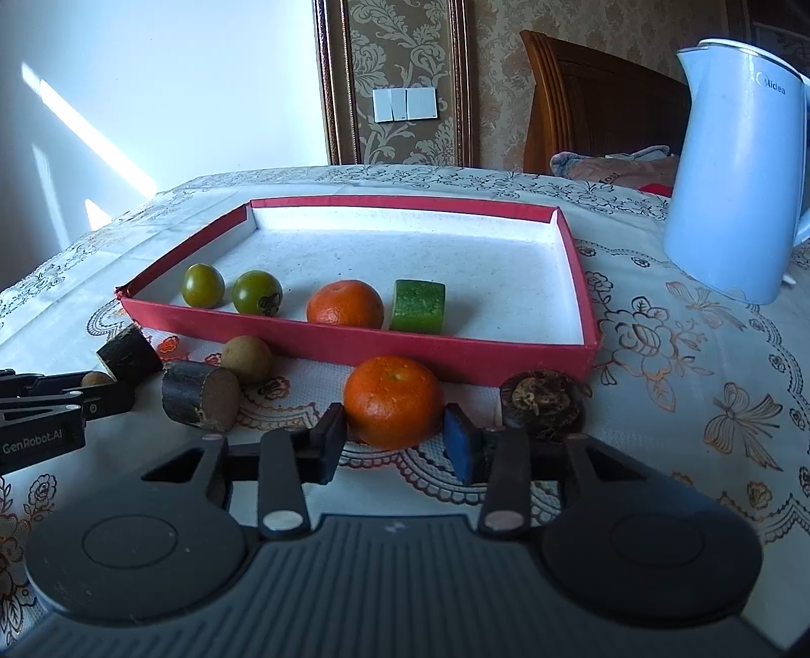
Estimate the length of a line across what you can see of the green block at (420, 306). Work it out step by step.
Actual span ~ 2.7 cm
Edges: (393, 304), (443, 309)
Apparent span = sqrt((443 - 393)**2 + (309 - 304)**2) = 50 px
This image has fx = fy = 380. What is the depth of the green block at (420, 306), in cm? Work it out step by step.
Distance = focal length * actual span / apparent span = 380 * 2.7 / 50 = 20.5 cm
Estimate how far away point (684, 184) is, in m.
0.26
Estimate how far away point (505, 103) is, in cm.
101.2
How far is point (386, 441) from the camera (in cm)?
13.5
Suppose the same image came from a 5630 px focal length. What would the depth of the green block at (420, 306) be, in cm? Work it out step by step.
Distance = focal length * actual span / apparent span = 5630 * 2.7 / 50 = 304.0 cm
